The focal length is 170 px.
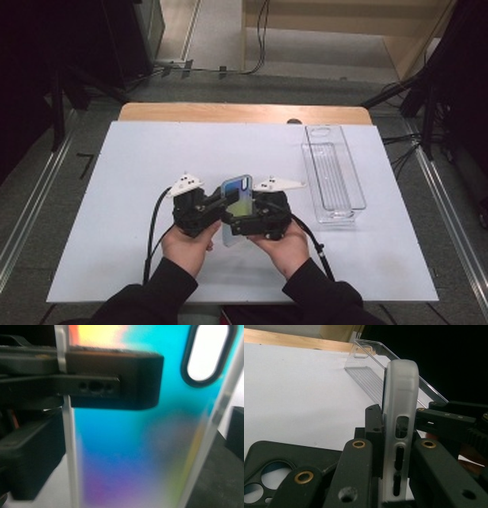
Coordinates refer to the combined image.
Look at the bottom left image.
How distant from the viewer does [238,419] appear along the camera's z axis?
0.273ft

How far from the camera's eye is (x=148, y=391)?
62mm

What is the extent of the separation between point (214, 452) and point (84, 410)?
14.4cm

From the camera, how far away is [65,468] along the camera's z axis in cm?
22.8

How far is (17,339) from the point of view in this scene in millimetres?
93

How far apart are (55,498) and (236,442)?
207 mm

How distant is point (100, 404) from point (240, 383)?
0.732 feet

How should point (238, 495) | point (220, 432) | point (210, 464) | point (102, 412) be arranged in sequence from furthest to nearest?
point (220, 432) → point (210, 464) → point (238, 495) → point (102, 412)

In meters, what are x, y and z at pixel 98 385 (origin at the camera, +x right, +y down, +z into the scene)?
(-0.008, -0.011, 0.060)

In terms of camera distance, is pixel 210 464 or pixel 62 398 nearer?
pixel 62 398

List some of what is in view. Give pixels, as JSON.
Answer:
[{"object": "case", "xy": [186, 401]}]

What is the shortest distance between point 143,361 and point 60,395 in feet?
0.101

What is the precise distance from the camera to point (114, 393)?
59 mm

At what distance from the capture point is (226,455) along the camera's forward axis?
15.6cm

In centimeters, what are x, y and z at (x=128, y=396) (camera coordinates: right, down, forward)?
(0.3, -0.7, 6.1)

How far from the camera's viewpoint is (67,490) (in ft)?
0.681

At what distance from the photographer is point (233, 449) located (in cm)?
8.8

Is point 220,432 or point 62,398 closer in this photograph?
point 62,398
